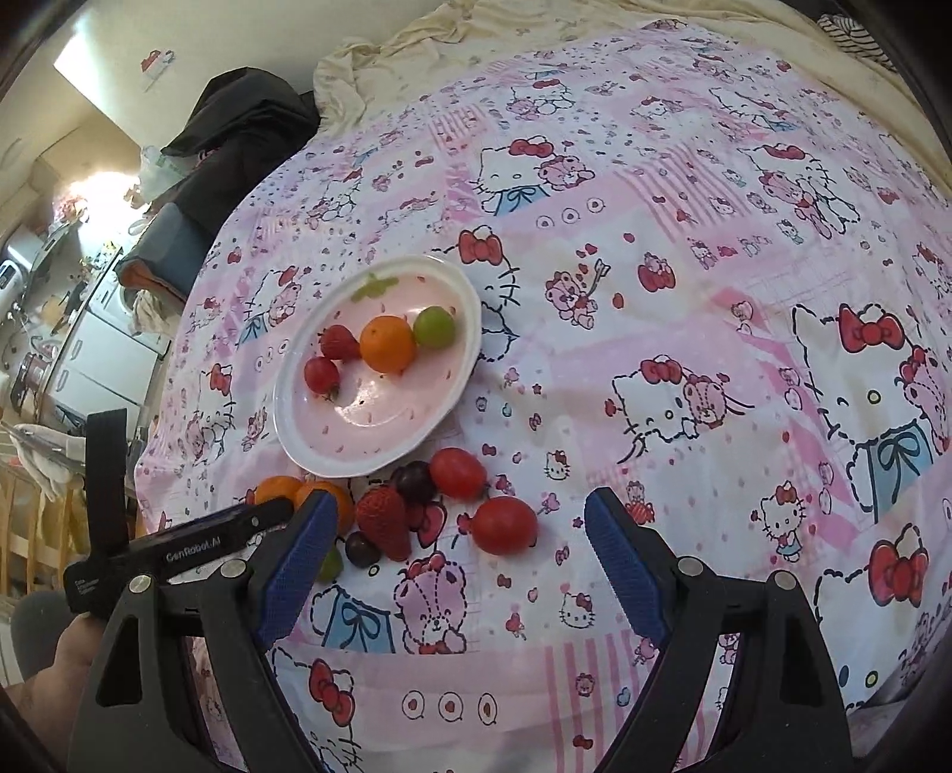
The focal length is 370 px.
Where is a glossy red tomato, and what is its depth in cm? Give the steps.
Location: (504, 527)
Endpoints: (470, 526), (537, 526)
Apparent size = 537 - 470 = 67 px
True size ≈ 3.4 cm
Depth = focal length * true size / apparent size = 370 * 3.4 / 67 = 18.8 cm
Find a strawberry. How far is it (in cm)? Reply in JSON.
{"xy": [381, 511], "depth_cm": 20.7}
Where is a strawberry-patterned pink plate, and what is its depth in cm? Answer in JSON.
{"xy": [378, 417], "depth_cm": 27.9}
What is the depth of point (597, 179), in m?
0.26
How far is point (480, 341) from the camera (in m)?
0.26
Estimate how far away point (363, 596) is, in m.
0.20
